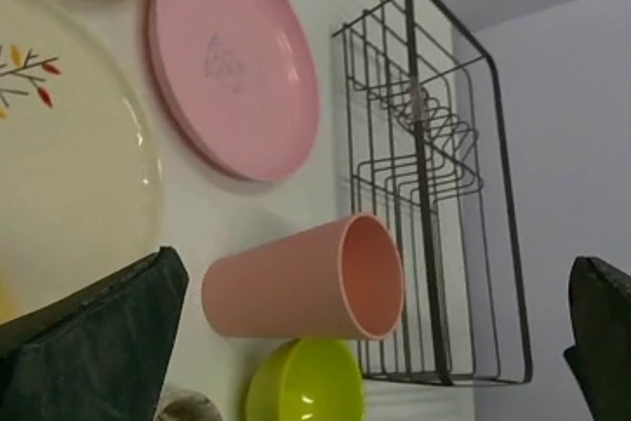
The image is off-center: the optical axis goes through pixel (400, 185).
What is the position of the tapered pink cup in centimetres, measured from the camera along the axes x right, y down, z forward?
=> (-4.6, 6.0, 43.2)
